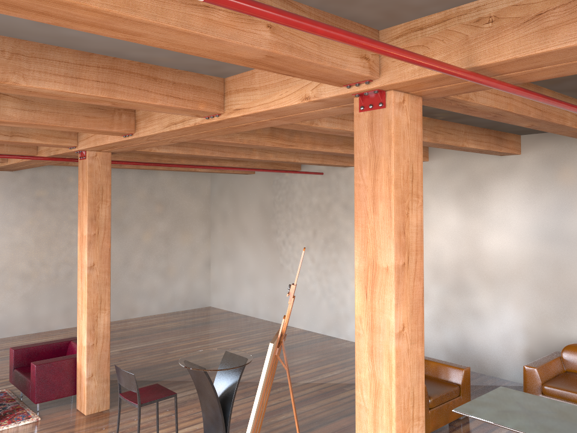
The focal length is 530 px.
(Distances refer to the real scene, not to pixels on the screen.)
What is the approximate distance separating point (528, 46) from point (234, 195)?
10214 millimetres

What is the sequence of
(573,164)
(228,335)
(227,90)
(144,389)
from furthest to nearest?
(228,335) > (573,164) > (144,389) > (227,90)

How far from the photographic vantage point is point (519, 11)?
2305 mm

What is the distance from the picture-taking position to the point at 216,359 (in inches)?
210

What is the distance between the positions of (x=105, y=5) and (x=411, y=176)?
191 cm

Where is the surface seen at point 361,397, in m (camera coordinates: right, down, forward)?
(0.43, 1.06, 3.17)

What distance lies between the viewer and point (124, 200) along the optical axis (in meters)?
11.5

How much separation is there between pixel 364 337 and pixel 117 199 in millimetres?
9248

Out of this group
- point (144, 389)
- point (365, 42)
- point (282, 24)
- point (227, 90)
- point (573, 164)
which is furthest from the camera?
point (573, 164)

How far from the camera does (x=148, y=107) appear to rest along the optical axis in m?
3.72

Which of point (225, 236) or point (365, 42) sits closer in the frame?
point (365, 42)

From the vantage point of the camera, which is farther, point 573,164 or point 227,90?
point 573,164

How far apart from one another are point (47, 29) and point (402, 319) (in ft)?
8.29

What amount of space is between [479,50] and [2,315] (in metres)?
10.0

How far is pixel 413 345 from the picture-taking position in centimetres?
310

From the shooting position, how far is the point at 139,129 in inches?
197

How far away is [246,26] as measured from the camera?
89.4 inches

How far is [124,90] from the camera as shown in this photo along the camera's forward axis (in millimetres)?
3440

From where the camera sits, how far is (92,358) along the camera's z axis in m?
6.34

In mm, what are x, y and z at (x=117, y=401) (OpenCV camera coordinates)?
(-2130, 2298, 6758)

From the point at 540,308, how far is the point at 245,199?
662cm

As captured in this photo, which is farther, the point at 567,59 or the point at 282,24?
the point at 567,59

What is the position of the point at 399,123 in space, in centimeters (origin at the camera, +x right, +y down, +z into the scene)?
(63, -53, 300)
